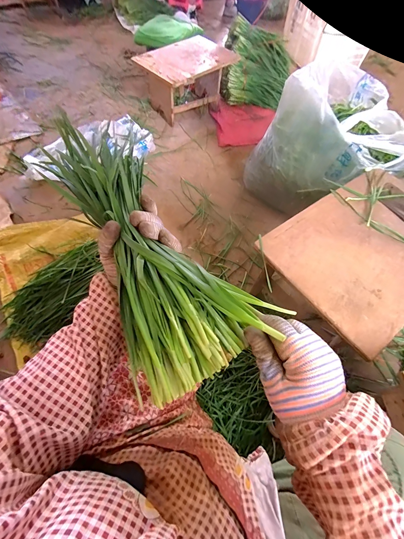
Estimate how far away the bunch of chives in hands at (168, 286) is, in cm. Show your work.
Opposite edges: (63, 113), (212, 378)
Actual size ≈ 35.7 cm
Size in pixels = √((212 - 63)² + (378 - 113)²) = 304 px
Focal length ≈ 250 px
Distance from the camera = focal length · actual size / size in pixels = 250 · 35.7 / 304 = 29.4 cm
